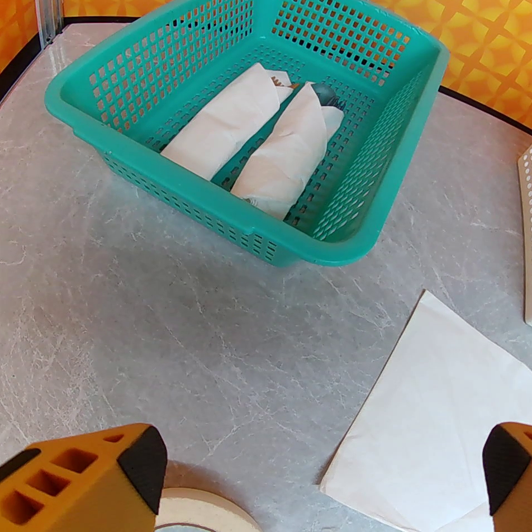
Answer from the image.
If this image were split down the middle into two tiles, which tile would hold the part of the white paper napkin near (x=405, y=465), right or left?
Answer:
Right
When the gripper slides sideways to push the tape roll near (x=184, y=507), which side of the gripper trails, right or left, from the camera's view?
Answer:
Right
